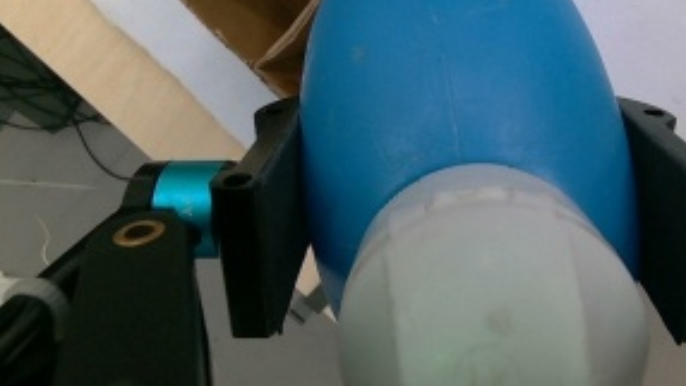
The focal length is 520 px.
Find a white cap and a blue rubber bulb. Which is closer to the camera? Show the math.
White cap: at (492, 320), depth: about 5.6 cm
Blue rubber bulb: at (456, 75), depth: about 8.5 cm
Depths: 5.6 < 8.5
Closer: white cap
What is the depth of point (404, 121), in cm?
8.4
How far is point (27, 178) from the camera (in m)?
1.335
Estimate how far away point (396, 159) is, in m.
0.083
